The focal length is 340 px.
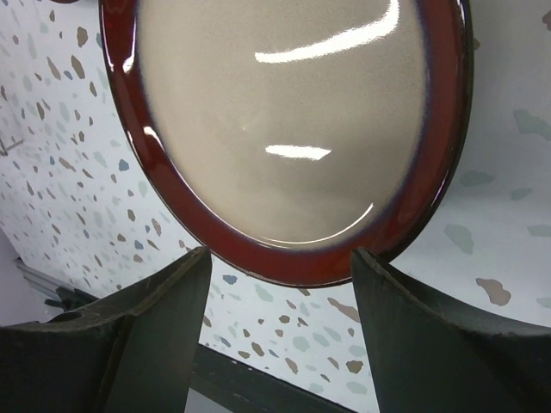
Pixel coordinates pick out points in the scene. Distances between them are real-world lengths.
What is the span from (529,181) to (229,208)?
0.158 m

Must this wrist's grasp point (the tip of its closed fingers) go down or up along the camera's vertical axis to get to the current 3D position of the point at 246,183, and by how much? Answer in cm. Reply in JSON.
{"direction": "up", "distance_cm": 3.5}

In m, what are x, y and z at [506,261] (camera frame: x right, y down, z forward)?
(0.112, 0.025, 0.167)

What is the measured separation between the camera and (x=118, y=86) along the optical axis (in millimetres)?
217

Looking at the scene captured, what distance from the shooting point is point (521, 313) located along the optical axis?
176mm

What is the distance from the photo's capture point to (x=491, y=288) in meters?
0.178

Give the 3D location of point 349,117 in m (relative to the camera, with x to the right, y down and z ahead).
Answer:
(0.031, -0.044, 0.158)

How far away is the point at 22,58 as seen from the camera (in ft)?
1.058

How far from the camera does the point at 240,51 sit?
0.174 m

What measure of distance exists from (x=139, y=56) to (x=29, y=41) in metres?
0.179

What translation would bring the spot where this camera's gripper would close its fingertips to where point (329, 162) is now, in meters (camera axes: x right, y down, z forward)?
(0.025, -0.043, 0.022)

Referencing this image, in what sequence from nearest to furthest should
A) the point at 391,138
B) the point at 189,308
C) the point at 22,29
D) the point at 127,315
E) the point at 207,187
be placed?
the point at 127,315
the point at 189,308
the point at 391,138
the point at 207,187
the point at 22,29

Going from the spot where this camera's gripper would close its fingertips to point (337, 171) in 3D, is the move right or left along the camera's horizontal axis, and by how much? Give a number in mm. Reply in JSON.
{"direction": "right", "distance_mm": 29}

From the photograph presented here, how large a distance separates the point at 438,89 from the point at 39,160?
0.465 meters

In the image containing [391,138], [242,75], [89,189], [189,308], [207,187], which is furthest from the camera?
[89,189]

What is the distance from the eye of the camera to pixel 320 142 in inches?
6.70

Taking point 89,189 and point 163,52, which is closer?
point 163,52

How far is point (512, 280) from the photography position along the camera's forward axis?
0.556ft

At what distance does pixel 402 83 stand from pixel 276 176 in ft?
0.266

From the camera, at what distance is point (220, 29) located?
174 millimetres

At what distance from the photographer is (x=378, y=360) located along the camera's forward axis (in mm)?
106

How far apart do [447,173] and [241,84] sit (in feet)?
0.375

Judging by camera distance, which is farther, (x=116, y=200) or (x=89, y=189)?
(x=89, y=189)

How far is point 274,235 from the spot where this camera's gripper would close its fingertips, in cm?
5.4

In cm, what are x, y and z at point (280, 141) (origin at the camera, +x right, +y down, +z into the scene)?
(-0.1, -3.8, 18.3)

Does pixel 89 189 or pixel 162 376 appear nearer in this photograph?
pixel 162 376

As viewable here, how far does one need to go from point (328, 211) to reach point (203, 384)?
0.386 m
